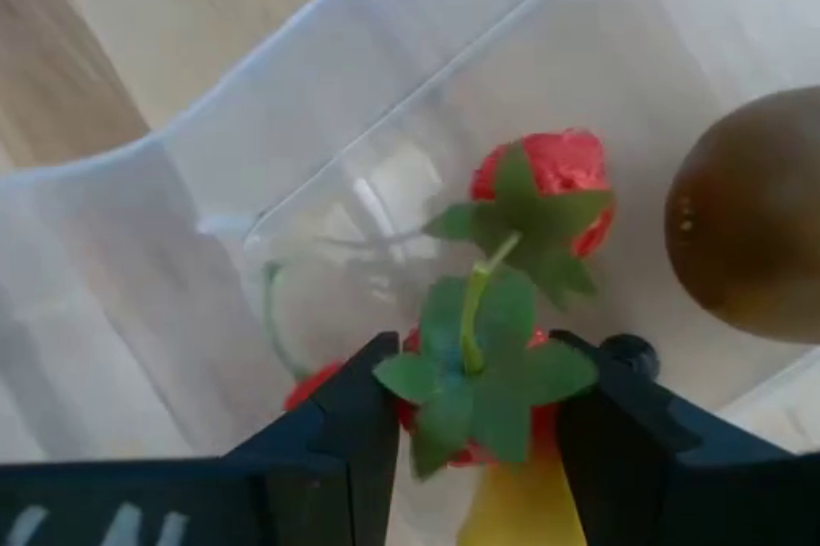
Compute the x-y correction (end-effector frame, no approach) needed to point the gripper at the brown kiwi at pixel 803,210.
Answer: 53 mm right, 34 mm up
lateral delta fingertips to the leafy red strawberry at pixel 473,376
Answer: 4 mm left
